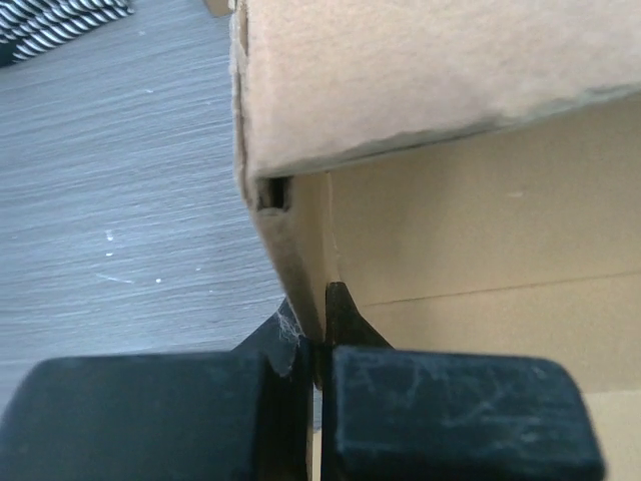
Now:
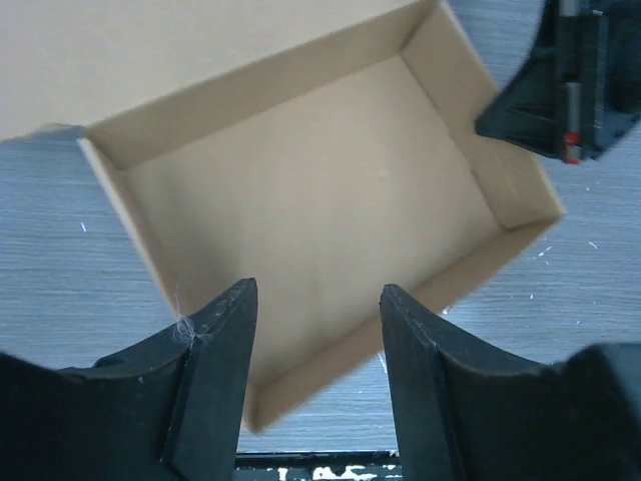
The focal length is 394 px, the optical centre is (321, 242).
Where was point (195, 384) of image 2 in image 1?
on the gripper
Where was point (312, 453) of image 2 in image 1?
out of view
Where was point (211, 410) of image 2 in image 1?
on the gripper
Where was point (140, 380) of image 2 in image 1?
on the gripper
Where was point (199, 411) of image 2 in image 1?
on the gripper
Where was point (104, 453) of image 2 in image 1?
on the gripper
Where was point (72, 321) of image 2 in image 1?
out of view
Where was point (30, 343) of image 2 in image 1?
out of view
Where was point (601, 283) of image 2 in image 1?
out of view
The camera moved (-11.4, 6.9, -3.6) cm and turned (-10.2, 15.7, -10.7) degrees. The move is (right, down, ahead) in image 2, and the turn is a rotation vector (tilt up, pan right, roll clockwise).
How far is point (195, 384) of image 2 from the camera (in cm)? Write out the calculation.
Same point in image 1: it moves with the camera, so can't triangulate
Estimated depth ≈ 8.1 cm
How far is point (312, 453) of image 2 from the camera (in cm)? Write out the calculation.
Same point in image 1: out of view, so can't triangulate
Estimated depth ≈ 30.8 cm
